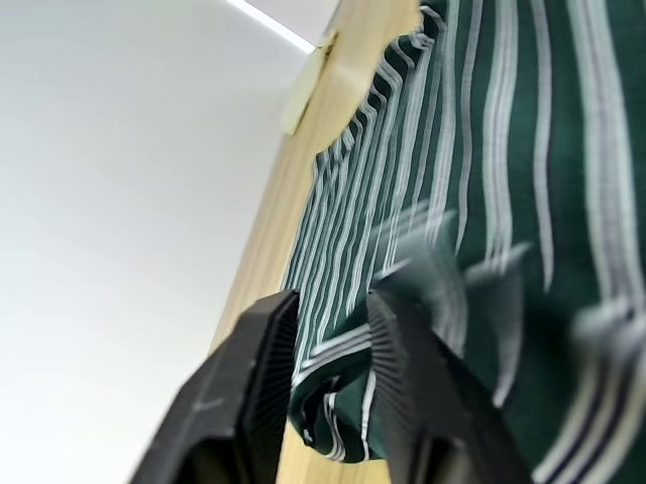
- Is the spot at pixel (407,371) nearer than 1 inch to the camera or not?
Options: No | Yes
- No
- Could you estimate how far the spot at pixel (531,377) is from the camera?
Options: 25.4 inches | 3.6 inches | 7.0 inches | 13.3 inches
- 3.6 inches
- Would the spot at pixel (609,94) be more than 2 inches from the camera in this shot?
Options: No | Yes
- Yes
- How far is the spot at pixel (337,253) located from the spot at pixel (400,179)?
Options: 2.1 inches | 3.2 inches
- 3.2 inches
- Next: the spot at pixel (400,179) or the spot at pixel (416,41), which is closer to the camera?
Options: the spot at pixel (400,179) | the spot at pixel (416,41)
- the spot at pixel (400,179)
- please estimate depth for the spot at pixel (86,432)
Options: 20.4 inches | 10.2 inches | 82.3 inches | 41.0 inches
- 20.4 inches
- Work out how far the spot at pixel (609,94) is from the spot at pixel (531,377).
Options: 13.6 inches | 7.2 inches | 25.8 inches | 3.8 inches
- 3.8 inches
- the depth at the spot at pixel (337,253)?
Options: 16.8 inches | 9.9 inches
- 9.9 inches
